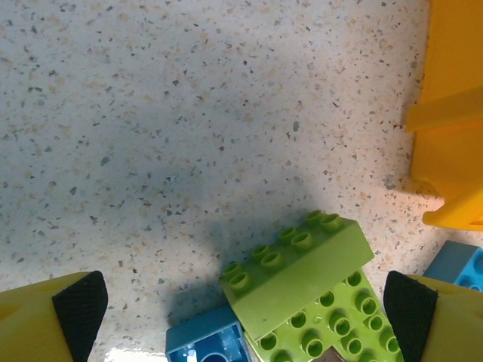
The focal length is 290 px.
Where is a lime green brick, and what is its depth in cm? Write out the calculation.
Pixel: (298, 260)
Opposite edges: (233, 309), (357, 224)
Size in the image = √((357 − 233)² + (309 − 224)²) = 150 px
Physical size ≈ 6.3 cm
Depth = focal length × physical size / size in the image = 290 × 6.3 / 150 = 12.2 cm
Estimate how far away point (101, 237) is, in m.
0.132
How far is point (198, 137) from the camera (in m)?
0.143
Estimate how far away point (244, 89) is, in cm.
14.8
